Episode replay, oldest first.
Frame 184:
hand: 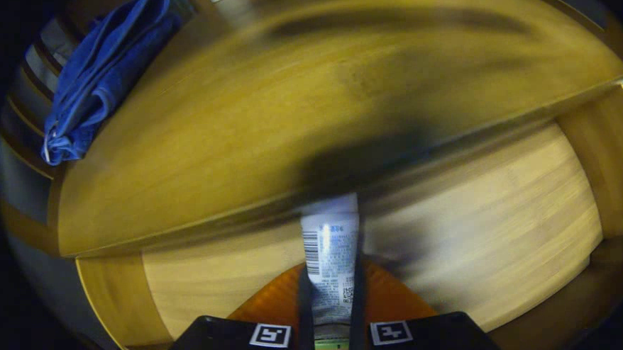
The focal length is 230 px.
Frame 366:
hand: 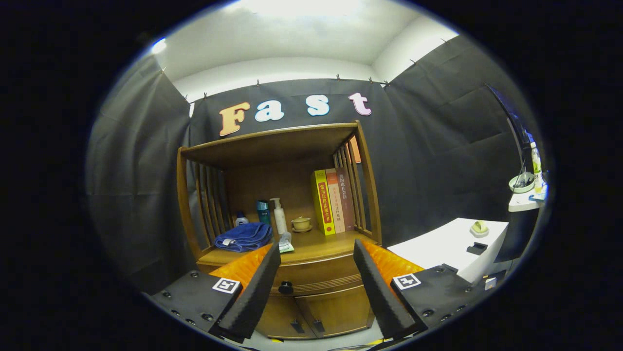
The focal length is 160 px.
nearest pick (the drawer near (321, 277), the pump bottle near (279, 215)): drawer
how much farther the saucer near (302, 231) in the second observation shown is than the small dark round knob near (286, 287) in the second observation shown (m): 0.330
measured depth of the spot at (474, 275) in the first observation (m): 0.119
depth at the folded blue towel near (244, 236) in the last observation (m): 0.471
